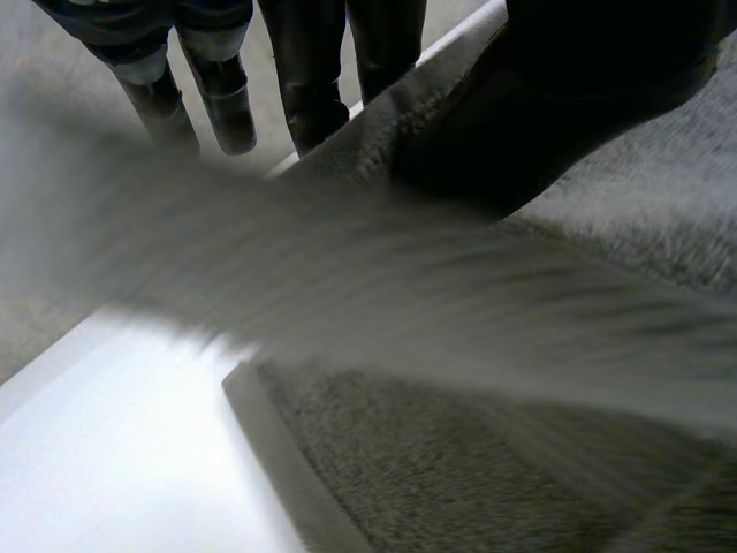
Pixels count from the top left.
Prompt: Estimate, in the real 3D scene, the distance from the spot at pixel x=50, y=54 to the spot at pixel x=101, y=82.
a) 0.05m
b) 0.02m
Response: a)

Prompt: Estimate, in the real 3D scene, the distance from the spot at pixel x=39, y=425 to the spot at pixel x=38, y=37.
a) 0.24m
b) 0.39m
c) 0.08m
d) 0.14m
Response: b)

Prompt: Estimate, in the real 3D scene, the distance from the spot at pixel x=192, y=82 to the spot at pixel x=40, y=78.
a) 0.15m
b) 0.33m
c) 0.07m
Response: a)

Prompt: Of the two, the spot at pixel x=101, y=82 and the spot at pixel x=39, y=425, which is closest to the camera?
a) the spot at pixel x=39, y=425
b) the spot at pixel x=101, y=82
Response: a)

Prompt: In this picture, how far from the camera is the spot at pixel x=38, y=37?
a) 1.25m
b) 2.07m
c) 0.76m
d) 0.46m
Response: d)

Prompt: Tell me which of the spot at pixel x=40, y=78 and the spot at pixel x=192, y=82 sits nearer to the lens.
a) the spot at pixel x=40, y=78
b) the spot at pixel x=192, y=82
Response: a)

Prompt: Does the spot at pixel x=266, y=89 appear deeper in the image than the spot at pixel x=50, y=54?
a) No
b) Yes
Response: b)

